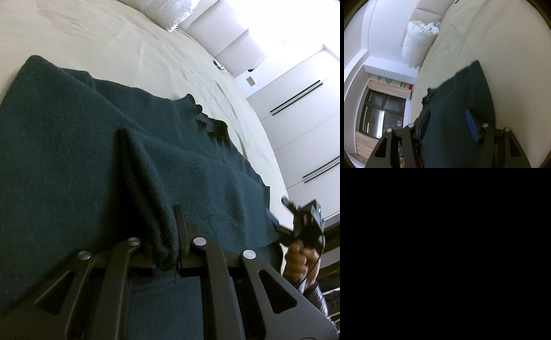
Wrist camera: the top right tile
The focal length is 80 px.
### Are the camera and the bed sheet at (505, 52) less than 4 centimetres apart? Yes or no?
No

### Are the camera and the spot at (406, 129) less than 16 centimetres apart? Yes or no?
Yes

### Are the camera and the spot at (428, 36) less than 200 centimetres apart? Yes or no?
Yes

### Are the camera and the neckline at (428, 97) less than 24 centimetres apart? Yes or no?
No

### Are the camera and the white pillow at (417, 41) less than 120 centimetres apart? Yes or no?
Yes

### Are the camera and the spot at (429, 75) less than 20 centimetres apart? Yes or no?
No

### Can you measure the white pillow at (417, 41) to the bed sheet at (505, 52), in centimetres? Tell me briefly.
Around 100.5 centimetres, point to point.

### Estimate how far from the lens the spot at (438, 58) is. Use centimetres. Answer in a sentence.
It's roughly 39.2 centimetres from the lens.

